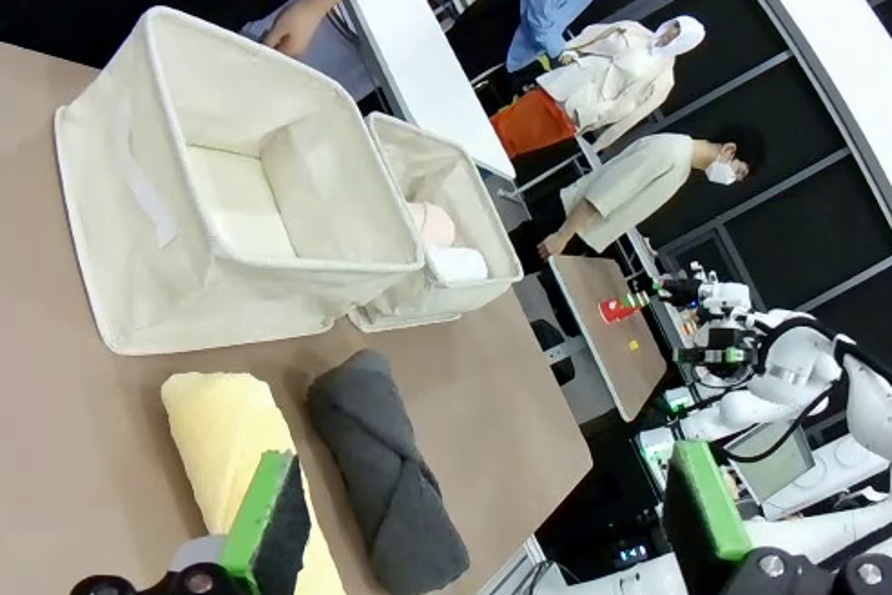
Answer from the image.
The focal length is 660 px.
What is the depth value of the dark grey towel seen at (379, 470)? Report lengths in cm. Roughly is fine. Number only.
52

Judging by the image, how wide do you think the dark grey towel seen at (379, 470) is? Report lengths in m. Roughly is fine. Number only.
0.07

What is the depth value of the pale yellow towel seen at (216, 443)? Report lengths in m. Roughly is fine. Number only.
0.39

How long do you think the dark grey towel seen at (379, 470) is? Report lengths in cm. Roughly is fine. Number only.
20

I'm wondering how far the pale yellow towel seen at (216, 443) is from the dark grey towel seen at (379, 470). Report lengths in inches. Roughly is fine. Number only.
6

